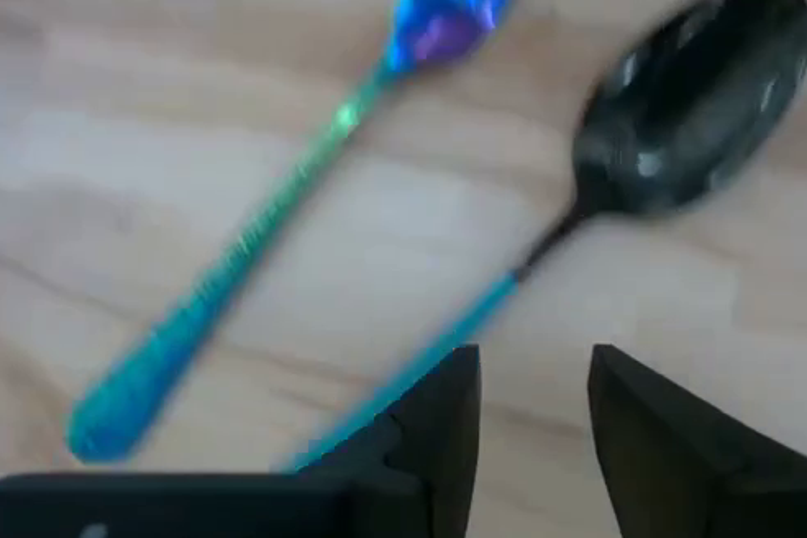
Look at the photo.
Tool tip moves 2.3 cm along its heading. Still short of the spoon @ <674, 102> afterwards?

Yes.

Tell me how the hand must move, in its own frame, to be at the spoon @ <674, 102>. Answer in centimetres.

Right by 3.6 cm, up by 5.1 cm, forward by 4.2 cm.

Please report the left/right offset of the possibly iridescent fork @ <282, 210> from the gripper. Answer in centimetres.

Left by 7.1 cm.

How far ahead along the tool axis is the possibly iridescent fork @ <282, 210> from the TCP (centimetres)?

5.9 cm.

